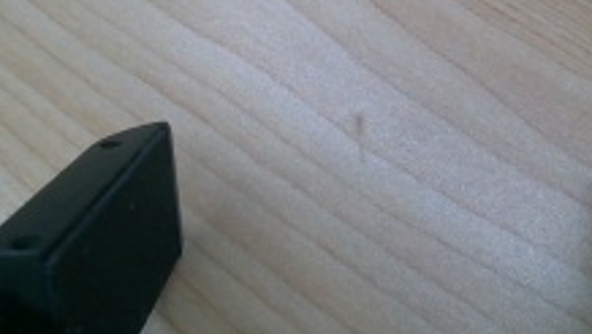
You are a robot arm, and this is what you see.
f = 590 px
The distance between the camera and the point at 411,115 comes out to 4 inches.
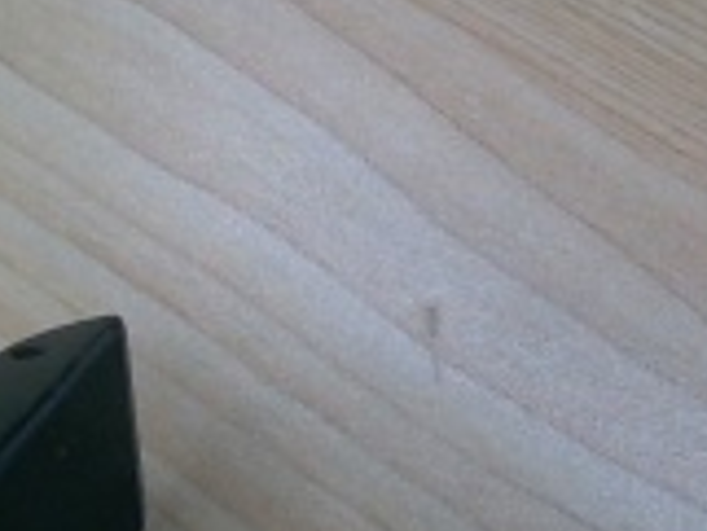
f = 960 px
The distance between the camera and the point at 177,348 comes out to 4 inches.
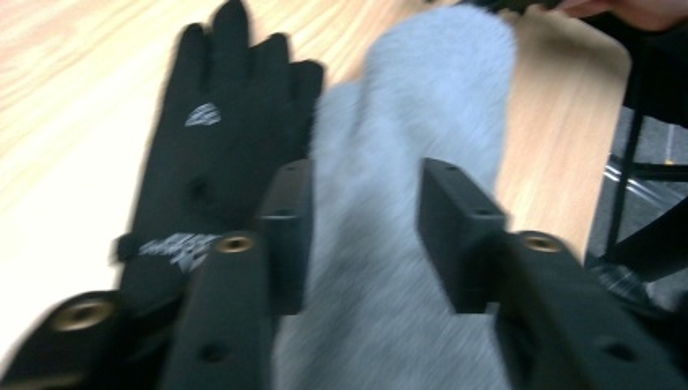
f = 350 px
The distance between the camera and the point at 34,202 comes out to 7 inches.
